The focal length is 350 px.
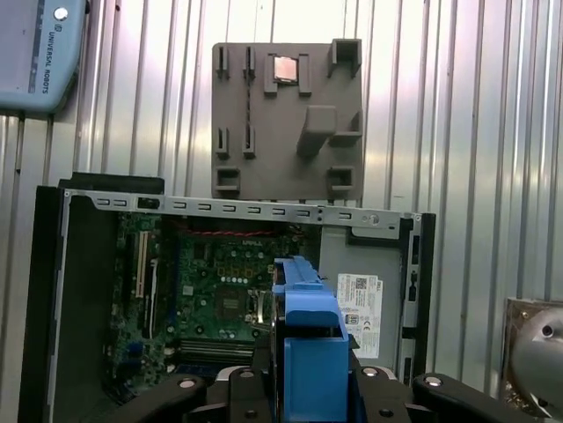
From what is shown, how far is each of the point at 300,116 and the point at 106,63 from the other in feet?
0.935

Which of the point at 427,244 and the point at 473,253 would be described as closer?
the point at 427,244

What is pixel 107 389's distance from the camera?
16.55 inches

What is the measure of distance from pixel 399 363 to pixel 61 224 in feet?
1.093

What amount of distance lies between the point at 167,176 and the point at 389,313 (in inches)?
13.29

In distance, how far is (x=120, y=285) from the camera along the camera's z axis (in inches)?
18.17

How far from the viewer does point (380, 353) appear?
0.326 meters

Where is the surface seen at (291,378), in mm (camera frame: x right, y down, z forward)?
(4, 53, 113)

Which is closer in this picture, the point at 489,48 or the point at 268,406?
the point at 268,406

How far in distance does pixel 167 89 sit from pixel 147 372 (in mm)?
387

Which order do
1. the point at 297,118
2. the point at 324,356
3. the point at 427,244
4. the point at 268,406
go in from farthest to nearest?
the point at 297,118 > the point at 427,244 > the point at 324,356 > the point at 268,406

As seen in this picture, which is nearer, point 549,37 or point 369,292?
point 369,292

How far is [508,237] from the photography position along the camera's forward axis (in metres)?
0.494

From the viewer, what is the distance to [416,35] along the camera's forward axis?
0.499 m

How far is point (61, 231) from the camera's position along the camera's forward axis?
31.2 cm

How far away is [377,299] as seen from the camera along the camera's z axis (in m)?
0.327

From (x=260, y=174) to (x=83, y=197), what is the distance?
0.226m

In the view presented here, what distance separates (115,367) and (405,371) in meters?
0.362

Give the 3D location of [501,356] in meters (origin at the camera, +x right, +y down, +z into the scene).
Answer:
(0.316, 0.200, 0.490)

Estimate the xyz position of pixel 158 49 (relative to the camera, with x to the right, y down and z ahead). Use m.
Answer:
(-0.171, -0.235, 0.491)

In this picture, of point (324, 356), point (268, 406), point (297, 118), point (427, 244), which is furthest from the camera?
point (297, 118)

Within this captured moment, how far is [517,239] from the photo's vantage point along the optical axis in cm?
49.4

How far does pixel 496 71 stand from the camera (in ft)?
1.641
